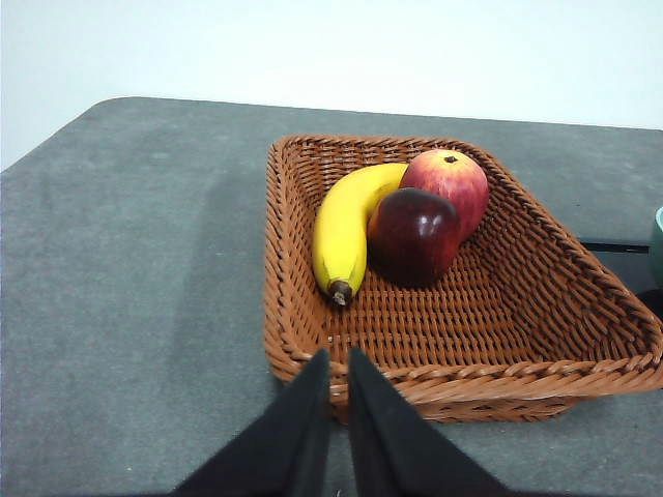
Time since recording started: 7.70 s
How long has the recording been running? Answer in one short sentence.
The recording has been running for 7.70 s.

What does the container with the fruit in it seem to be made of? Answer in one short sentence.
It seems to be made of woven brown wicker.

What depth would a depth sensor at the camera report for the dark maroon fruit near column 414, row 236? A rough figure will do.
30 cm

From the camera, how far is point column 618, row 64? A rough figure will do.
70 cm

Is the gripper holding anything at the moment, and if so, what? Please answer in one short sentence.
The gripper doesn't appear to be holding anything.

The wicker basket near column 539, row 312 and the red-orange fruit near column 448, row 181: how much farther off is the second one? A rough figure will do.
5 cm

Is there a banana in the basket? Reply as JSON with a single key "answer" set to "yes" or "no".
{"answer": "yes"}

